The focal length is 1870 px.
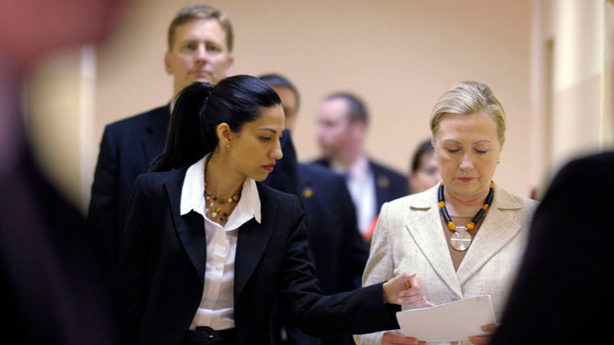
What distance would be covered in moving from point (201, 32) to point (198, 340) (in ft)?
9.92

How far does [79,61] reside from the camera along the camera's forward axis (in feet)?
7.89

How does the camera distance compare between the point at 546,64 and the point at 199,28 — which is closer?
the point at 199,28

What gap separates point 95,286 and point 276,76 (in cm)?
830

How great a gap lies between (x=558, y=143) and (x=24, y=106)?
35.7ft

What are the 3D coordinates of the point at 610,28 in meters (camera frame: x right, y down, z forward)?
(1.41, -0.67, 8.72)

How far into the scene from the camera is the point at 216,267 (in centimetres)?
654

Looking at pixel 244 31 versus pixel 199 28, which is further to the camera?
pixel 244 31

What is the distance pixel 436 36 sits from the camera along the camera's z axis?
19062 mm

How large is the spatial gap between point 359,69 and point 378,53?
266 mm

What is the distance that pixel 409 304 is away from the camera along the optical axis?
20.7 ft

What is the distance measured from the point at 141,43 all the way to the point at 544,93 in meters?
12.9

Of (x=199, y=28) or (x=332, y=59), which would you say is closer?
(x=199, y=28)

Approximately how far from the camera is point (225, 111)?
688 cm

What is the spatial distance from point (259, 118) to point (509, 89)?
10.4 metres

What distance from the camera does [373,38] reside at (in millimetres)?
19375

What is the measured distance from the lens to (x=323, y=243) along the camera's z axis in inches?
389

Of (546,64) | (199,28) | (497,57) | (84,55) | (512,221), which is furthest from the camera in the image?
(497,57)

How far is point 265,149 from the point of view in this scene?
6738 mm

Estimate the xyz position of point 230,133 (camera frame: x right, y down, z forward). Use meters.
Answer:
(-0.28, -0.14, 6.84)

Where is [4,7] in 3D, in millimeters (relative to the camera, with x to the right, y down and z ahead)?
(-362, -197, 2238)

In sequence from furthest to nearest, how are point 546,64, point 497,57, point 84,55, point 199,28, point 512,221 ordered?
point 497,57
point 546,64
point 199,28
point 512,221
point 84,55

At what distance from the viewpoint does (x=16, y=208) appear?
2.70 m
